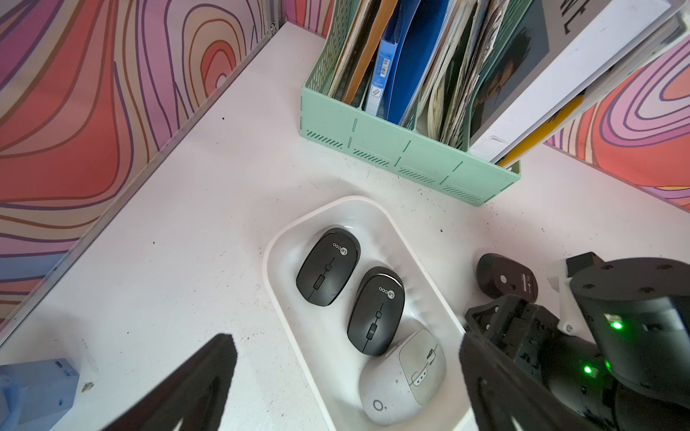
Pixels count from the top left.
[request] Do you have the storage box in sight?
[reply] yes
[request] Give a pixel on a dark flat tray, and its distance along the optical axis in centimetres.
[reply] I can't tell, because I don't see any dark flat tray.
